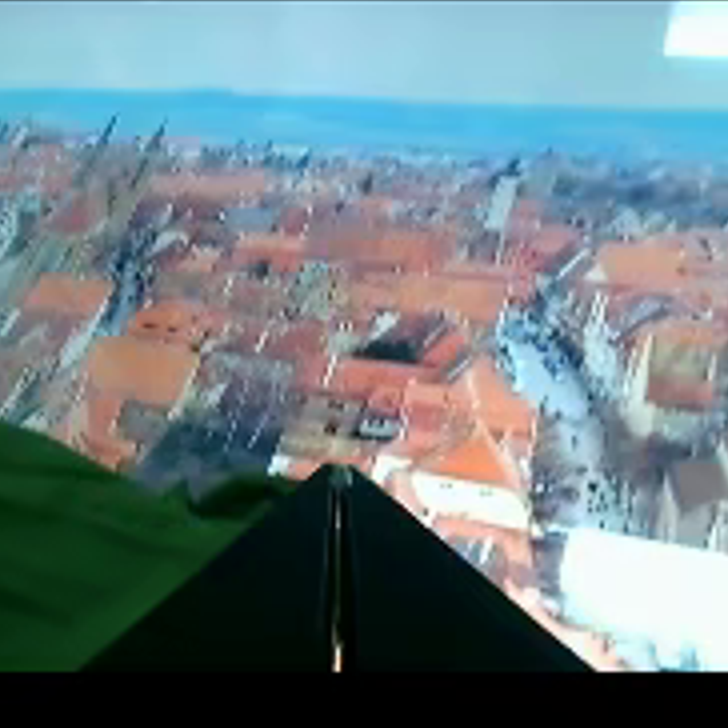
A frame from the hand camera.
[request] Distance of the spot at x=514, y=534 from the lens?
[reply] 55.7 centimeters
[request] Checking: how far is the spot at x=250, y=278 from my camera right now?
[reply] 74.5 centimeters
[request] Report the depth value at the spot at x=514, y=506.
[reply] 56.9 centimeters
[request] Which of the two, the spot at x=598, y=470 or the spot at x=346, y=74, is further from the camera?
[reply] the spot at x=346, y=74
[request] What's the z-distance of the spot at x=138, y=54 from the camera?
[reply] 93.9 centimeters
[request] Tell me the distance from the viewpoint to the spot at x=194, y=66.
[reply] 91.9 centimeters
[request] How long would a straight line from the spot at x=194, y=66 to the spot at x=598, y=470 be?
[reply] 59.2 centimeters
